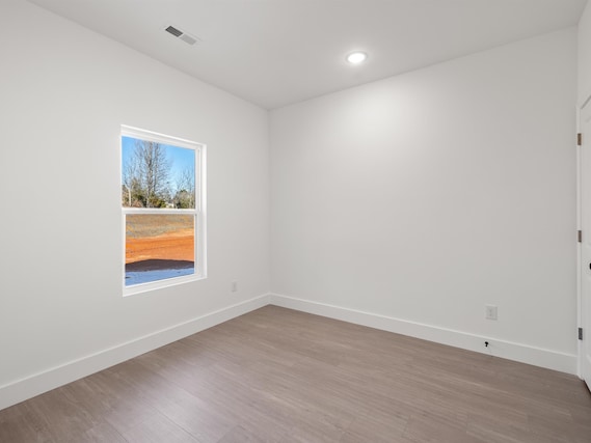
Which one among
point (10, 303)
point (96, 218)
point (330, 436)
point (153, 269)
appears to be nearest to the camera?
point (330, 436)

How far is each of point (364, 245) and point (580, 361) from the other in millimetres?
2024

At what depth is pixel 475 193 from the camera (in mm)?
2825

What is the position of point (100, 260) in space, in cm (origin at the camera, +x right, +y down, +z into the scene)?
(-169, 34, 250)

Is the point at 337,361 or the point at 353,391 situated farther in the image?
the point at 337,361

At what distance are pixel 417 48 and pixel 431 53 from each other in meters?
0.19

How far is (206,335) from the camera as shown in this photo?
10.4ft

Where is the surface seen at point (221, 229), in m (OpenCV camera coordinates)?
(-0.93, 0.11, 3.63)

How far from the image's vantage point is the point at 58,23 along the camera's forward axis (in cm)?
225

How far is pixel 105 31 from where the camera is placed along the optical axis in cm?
247

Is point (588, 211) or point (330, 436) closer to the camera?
point (330, 436)

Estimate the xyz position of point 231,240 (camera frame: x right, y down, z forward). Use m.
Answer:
(-0.84, 0.24, 3.75)

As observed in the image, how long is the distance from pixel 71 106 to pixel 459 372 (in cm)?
384

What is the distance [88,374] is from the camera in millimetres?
2371

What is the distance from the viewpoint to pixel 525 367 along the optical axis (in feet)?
8.23

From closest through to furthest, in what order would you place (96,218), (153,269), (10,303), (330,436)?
(330,436), (10,303), (96,218), (153,269)

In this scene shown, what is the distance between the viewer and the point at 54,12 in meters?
2.22

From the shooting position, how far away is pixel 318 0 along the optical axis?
6.98 feet

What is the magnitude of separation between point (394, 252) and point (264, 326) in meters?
1.74

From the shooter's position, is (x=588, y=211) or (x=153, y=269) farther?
(x=153, y=269)

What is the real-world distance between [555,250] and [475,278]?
65 cm

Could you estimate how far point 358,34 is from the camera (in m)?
2.53

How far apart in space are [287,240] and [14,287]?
285 cm
